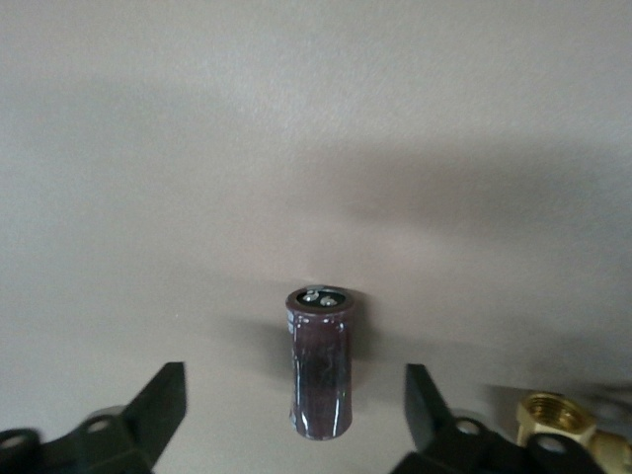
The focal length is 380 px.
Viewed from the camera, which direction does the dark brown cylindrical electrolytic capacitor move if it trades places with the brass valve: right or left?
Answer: right
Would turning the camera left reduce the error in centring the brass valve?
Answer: no
